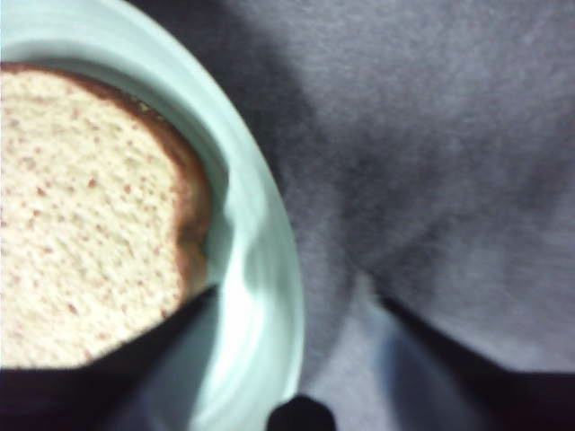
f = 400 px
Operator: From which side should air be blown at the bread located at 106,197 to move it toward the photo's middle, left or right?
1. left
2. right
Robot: 1.
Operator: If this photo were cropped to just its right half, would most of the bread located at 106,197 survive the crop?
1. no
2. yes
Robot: 1.
